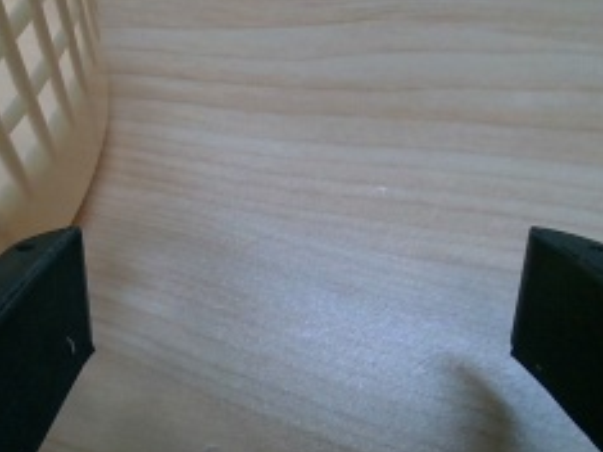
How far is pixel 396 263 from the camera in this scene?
0.127 meters

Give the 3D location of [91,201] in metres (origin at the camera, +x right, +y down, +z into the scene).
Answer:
(-0.053, -0.006, 0.136)

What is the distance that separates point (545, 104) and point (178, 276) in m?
0.107

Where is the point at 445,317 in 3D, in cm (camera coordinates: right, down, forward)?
(3.0, 1.9, 12.0)

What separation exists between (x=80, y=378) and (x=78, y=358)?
3.1 cm

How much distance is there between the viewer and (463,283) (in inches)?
4.90

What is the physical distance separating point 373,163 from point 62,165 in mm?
75

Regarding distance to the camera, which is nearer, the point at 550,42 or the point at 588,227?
the point at 588,227

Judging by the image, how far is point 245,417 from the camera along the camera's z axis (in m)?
0.107

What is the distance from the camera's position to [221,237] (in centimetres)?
13.0

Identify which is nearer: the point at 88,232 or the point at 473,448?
the point at 473,448

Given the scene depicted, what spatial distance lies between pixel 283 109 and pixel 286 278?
0.053 metres

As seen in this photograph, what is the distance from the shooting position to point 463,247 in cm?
12.9

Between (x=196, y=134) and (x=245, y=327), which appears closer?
(x=245, y=327)

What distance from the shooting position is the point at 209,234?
0.131 m

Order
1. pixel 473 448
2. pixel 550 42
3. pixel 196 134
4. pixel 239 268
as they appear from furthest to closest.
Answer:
pixel 550 42 > pixel 196 134 > pixel 239 268 > pixel 473 448

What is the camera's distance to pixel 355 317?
120 millimetres

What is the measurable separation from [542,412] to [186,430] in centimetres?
6.8

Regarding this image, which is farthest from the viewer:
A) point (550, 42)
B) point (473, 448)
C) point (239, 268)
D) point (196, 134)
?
point (550, 42)

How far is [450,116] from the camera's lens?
0.499 feet

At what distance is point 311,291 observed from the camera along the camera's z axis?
0.403ft

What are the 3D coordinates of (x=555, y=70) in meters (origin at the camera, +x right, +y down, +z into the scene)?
(0.071, -0.044, 0.162)

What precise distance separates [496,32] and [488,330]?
3.86 inches
